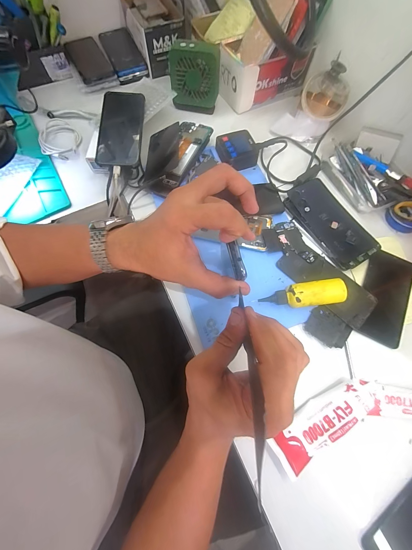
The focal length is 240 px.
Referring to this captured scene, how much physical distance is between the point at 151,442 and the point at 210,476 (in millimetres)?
258

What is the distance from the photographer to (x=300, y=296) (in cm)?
34.4

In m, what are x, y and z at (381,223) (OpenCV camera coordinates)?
(0.327, -0.096, 0.440)

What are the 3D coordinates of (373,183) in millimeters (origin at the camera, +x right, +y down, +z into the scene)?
(316, -173, 447)

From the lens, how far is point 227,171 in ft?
0.710

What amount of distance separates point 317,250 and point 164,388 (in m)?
0.399

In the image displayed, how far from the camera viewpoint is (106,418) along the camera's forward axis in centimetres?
30.8

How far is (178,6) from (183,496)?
2.992 feet

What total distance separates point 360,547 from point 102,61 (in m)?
0.934

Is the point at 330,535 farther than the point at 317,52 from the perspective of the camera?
No

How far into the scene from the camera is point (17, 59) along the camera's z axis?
0.336 m

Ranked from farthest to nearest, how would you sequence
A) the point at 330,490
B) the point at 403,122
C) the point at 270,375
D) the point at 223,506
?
1. the point at 223,506
2. the point at 403,122
3. the point at 330,490
4. the point at 270,375

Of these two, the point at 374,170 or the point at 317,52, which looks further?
the point at 317,52

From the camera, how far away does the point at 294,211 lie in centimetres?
43.5

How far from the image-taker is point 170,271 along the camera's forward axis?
0.234 metres

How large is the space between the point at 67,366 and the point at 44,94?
2.090 ft

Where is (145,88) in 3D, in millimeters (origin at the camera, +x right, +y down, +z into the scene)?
(-124, -384, 486)

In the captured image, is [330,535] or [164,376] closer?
[330,535]

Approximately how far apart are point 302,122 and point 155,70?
37.2cm

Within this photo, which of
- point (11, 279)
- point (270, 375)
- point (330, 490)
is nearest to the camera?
point (270, 375)

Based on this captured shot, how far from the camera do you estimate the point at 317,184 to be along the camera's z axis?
1.465ft

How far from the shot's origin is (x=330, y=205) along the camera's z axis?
0.429 m

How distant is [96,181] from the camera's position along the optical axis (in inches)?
18.10
